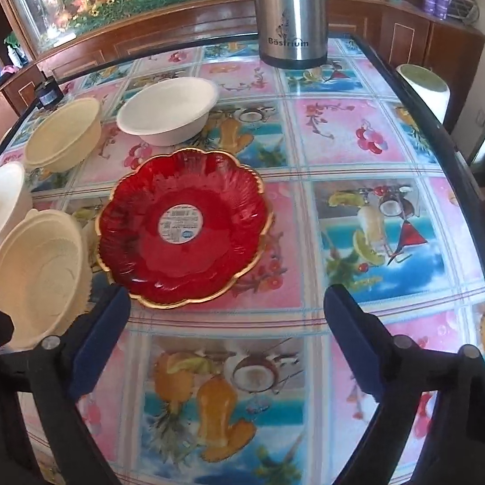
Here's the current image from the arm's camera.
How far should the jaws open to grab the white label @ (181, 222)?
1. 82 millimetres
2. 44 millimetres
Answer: 2. 44 millimetres
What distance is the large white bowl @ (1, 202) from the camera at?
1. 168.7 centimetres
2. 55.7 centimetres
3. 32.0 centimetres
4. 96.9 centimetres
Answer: 3. 32.0 centimetres
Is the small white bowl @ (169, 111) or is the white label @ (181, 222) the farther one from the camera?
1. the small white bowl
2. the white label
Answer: 1. the small white bowl
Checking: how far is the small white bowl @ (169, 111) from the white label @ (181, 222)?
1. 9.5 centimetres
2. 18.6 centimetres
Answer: 2. 18.6 centimetres
